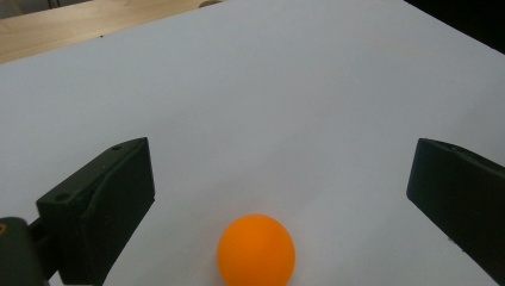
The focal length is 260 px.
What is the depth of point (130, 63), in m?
0.23
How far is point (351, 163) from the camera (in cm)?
20.0
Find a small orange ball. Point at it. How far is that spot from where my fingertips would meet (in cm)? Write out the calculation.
Where the fingertips would meet: at (275, 147), depth ≈ 11.2 cm
Small orange ball: at (256, 249), depth ≈ 11.9 cm
Forward = object depth - fingertip depth = 11.9 - 11.2 = 0.7 cm
Right of the fingertips ≈ -0.8 cm
Down from the fingertips ≈ 4.7 cm
Total distance = sqrt(forward^2 + right^2 + down^2) = sqrt(0.7^2 + (-0.8)^2 + 4.7^2) = 4.8 cm
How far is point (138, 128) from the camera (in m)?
0.19
